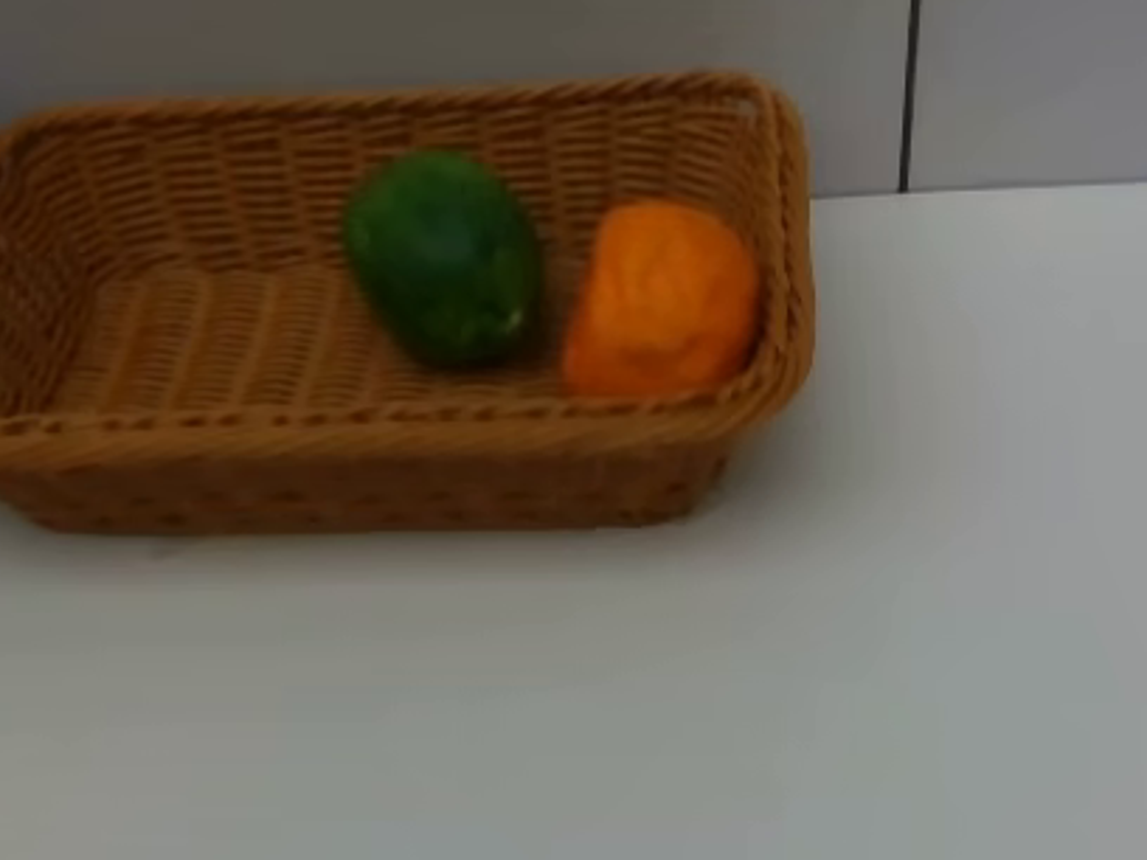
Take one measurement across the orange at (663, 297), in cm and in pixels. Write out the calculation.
Actual span ≈ 5.9 cm
Edge pixels: (580, 297), (757, 297)
Apparent span = 757 − 580 = 177 px
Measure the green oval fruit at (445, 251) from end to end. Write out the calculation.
Actual span ≈ 7.8 cm
Edge pixels: (393, 164), (507, 355)
Apparent span = √((507 − 393)² + (355 − 164)²) = 222 px
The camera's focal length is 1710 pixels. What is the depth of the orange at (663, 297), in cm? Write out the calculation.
Depth = focal length × actual span / apparent span = 1710 × 5.9 / 177 = 57.0 cm
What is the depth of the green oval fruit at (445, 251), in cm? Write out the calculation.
Depth = focal length × actual span / apparent span = 1710 × 7.8 / 222 = 60.1 cm
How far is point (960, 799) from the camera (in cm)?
49.0
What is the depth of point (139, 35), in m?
0.658
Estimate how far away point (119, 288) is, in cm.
68.7
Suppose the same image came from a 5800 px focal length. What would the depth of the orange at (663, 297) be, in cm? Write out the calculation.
Depth = focal length × actual span / apparent span = 5800 × 5.9 / 177 = 193.3 cm
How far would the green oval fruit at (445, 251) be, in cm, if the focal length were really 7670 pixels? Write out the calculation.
Depth = focal length × actual span / apparent span = 7670 × 7.8 / 222 = 269.5 cm
